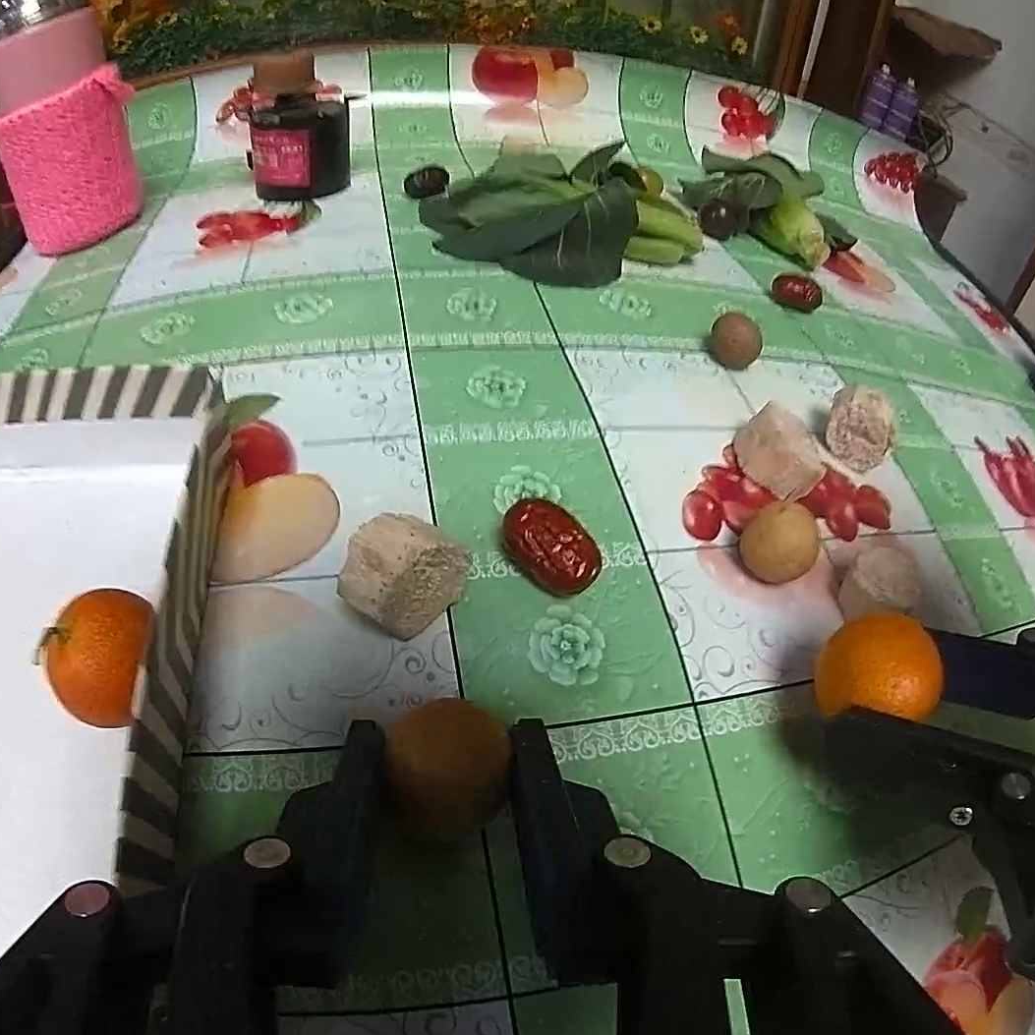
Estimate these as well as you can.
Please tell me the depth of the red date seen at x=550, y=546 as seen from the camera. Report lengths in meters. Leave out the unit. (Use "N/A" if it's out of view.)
0.149
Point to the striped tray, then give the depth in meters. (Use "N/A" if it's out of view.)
x=170, y=645, 0.116 metres
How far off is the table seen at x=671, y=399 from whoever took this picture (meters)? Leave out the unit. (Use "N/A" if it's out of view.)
0.203
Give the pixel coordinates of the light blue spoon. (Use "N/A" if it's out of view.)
N/A
